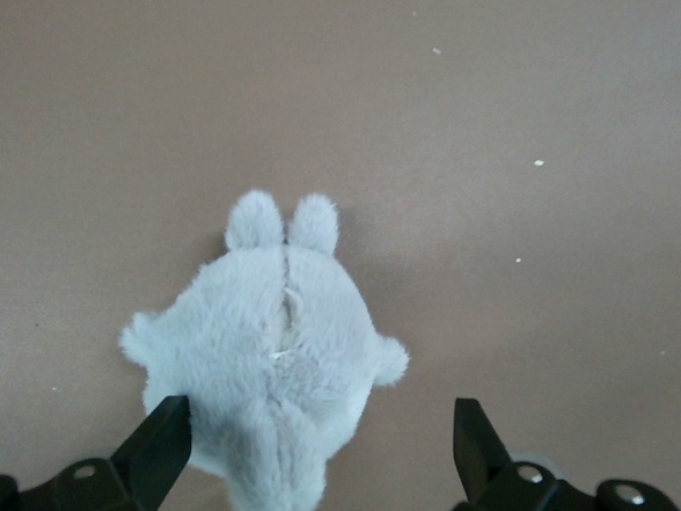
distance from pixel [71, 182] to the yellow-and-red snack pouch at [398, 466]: no yellow-and-red snack pouch in this image
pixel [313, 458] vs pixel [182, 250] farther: pixel [182, 250]
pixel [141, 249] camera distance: 20.4 centimetres
